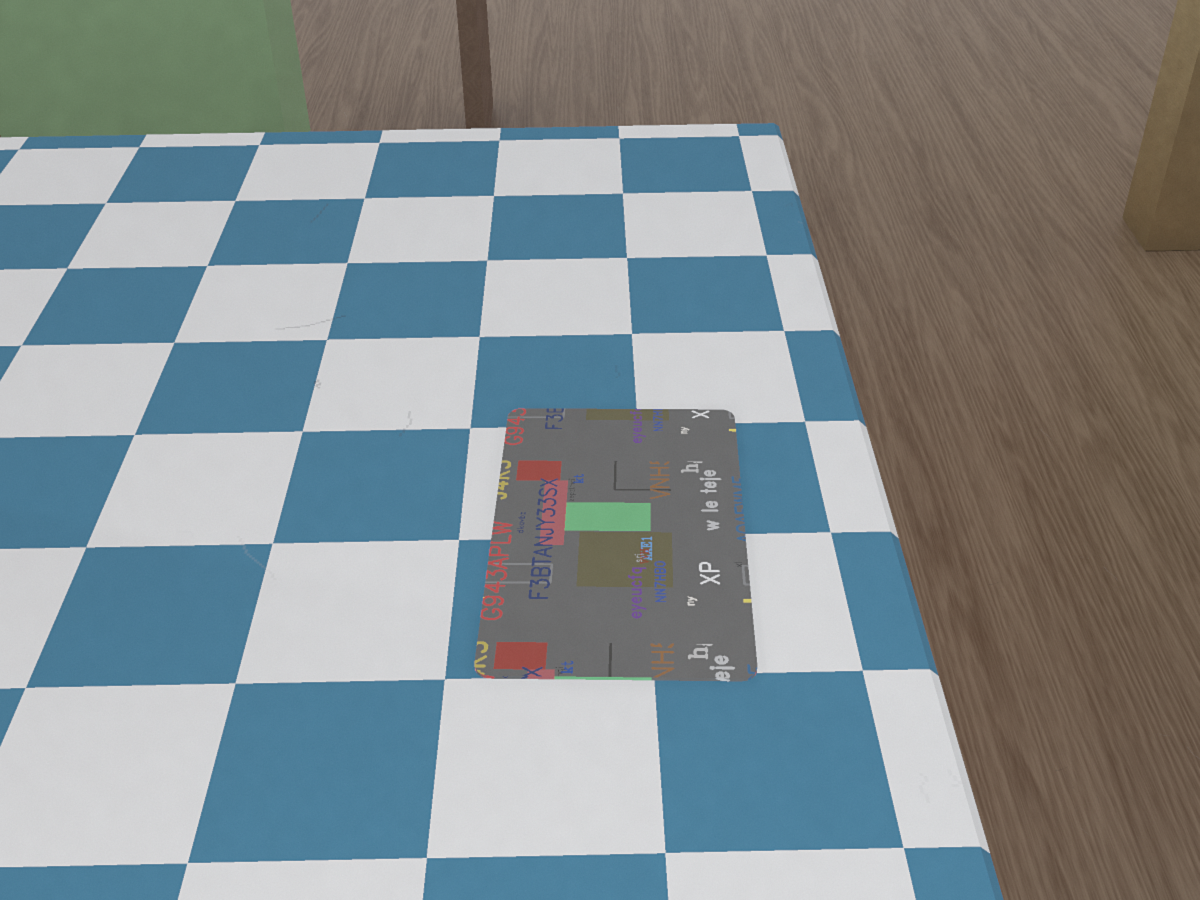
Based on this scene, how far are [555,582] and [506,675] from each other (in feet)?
0.088

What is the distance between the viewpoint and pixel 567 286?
14.41 inches

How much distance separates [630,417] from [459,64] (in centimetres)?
277.0

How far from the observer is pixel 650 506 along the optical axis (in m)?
0.290

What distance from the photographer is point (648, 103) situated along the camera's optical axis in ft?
9.044

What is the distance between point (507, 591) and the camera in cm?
27.0

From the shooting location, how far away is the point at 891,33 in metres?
3.050

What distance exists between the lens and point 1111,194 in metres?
2.412

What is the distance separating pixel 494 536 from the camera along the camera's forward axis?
0.283 meters

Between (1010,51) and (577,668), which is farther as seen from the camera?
(1010,51)

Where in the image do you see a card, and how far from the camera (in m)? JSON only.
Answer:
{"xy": [618, 549], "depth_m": 0.280}

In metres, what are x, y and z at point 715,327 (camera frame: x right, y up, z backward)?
(0.030, 0.032, -0.349)

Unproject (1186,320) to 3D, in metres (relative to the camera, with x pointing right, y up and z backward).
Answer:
(0.915, 0.202, -2.076)

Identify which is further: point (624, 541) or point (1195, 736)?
point (1195, 736)

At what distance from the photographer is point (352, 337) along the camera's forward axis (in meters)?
0.347

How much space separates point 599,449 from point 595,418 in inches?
0.47

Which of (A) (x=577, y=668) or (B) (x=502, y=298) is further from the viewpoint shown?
(B) (x=502, y=298)

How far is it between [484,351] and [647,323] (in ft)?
0.144
